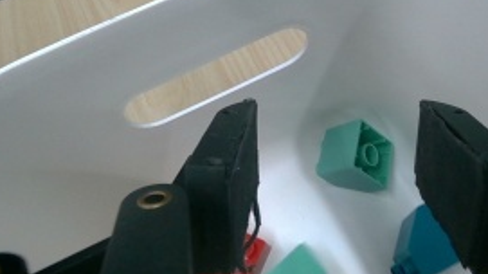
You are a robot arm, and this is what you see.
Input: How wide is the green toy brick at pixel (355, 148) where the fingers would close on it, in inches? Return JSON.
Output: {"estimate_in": 1.7}
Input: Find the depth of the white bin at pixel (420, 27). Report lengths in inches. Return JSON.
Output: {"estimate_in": 6.5}
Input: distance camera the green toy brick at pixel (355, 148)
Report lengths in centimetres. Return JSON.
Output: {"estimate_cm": 21.8}
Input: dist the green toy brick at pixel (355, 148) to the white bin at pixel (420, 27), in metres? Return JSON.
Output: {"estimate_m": 0.081}
